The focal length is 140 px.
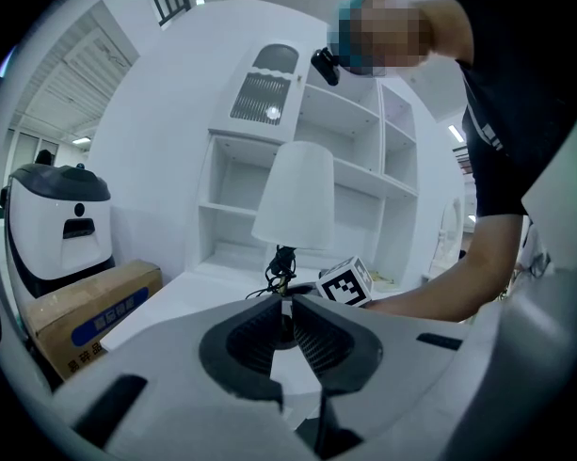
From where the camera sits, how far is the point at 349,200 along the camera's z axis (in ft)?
2.53

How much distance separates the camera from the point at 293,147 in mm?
216

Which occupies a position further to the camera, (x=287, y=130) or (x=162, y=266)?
(x=162, y=266)

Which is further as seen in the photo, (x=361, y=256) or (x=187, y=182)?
(x=361, y=256)

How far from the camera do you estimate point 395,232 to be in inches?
27.67

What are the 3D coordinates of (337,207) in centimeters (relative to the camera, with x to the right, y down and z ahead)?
(27.3, -12.8, 76.3)

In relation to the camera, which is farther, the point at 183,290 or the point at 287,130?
the point at 287,130

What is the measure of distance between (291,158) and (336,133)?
2.391ft

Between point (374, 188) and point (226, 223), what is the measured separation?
30.56 inches

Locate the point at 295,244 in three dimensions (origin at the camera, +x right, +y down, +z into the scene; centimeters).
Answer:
(1.0, 2.0, 20.5)

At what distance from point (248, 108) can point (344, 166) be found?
0.42 m

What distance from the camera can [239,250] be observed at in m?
0.68

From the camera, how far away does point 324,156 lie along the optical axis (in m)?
0.22

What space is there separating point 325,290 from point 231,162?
26.40 inches

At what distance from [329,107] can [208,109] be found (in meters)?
0.65

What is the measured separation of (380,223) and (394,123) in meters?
0.71

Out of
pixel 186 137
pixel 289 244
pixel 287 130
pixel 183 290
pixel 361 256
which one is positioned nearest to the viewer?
pixel 289 244

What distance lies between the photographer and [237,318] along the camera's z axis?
0.07 meters

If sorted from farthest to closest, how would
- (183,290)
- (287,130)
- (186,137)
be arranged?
1. (186,137)
2. (287,130)
3. (183,290)

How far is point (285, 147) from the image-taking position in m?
0.23

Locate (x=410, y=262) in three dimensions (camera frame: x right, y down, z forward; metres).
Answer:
(0.633, 0.169, 0.598)

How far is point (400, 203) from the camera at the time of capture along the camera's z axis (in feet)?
2.24

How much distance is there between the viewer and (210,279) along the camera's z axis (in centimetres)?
43.0
